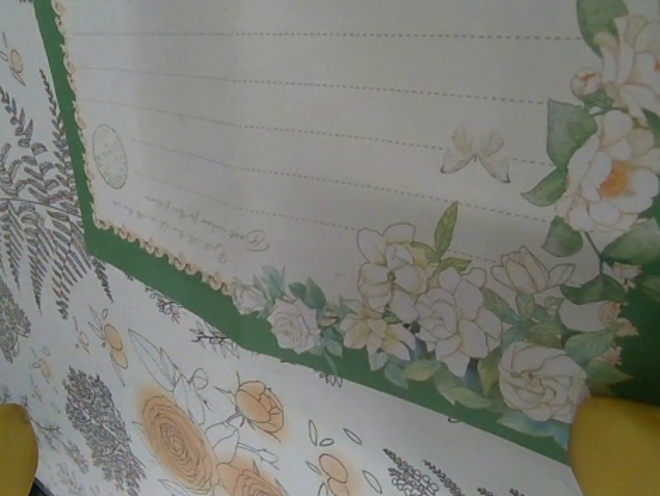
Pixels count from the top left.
**Question:** I want the one farther from the camera, the point at (34,406) or the point at (378,110).
**Answer:** point at (34,406)

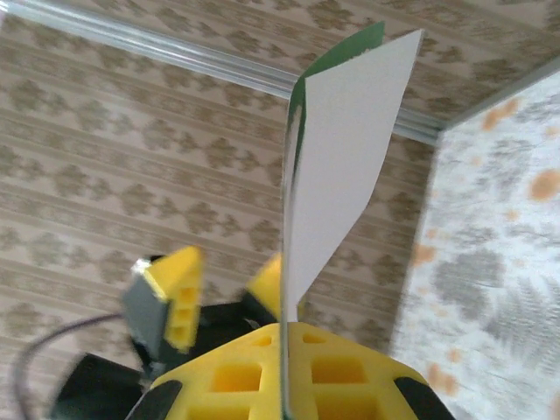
**Question:** I want the one farther from the camera, the point at (48,74) or the point at (530,39).
**Answer:** point at (48,74)

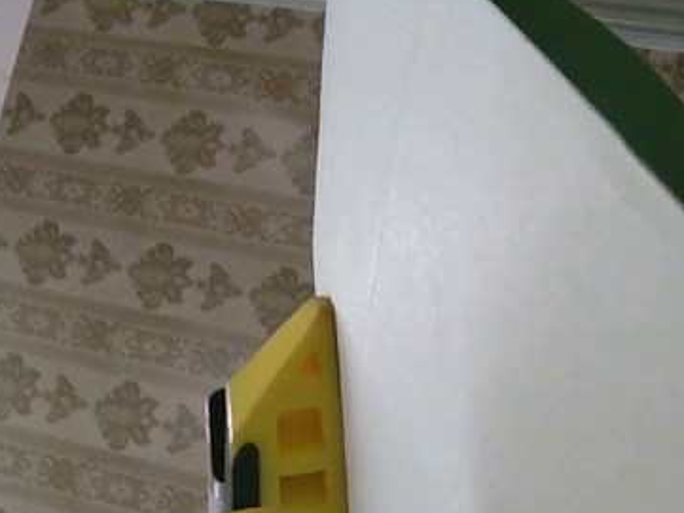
**Question:** I want the one farther from the camera, the point at (237,443) or the point at (101,59).
**Answer:** point at (101,59)

